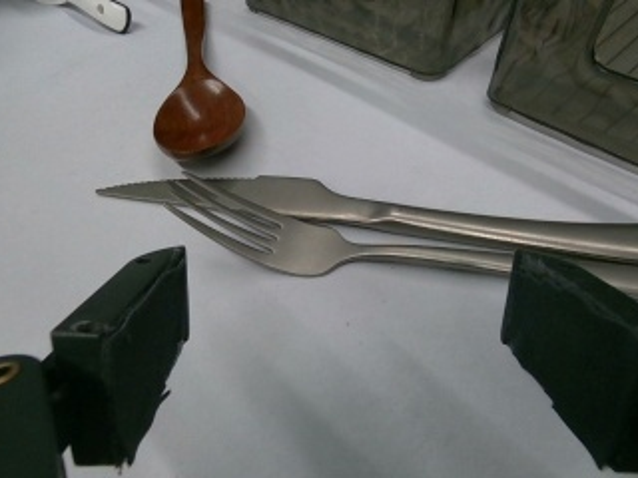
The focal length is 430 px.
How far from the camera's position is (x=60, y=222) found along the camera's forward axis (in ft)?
0.574

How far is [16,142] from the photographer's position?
21.3 cm

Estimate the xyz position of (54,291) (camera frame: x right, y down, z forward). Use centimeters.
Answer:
(-9.7, 1.9, 15.4)

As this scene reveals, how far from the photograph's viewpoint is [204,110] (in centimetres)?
19.2

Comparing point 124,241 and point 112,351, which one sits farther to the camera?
point 124,241

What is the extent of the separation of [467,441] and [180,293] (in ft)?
0.274

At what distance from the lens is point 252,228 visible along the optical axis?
0.535ft

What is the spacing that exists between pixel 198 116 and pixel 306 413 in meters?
0.134

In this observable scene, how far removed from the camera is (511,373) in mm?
124

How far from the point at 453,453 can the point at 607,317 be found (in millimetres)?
63

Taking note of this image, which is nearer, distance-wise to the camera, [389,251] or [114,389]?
[114,389]

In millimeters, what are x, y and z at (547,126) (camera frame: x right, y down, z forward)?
(94, -47, 181)

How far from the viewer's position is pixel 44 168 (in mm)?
197

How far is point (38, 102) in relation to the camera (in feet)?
0.766

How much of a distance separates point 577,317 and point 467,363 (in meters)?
0.057

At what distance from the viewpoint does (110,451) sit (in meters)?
0.063

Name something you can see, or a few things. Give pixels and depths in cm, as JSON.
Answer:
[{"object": "steel knife", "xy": [439, 218], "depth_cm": 15.5}]

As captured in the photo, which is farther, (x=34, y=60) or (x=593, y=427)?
(x=34, y=60)
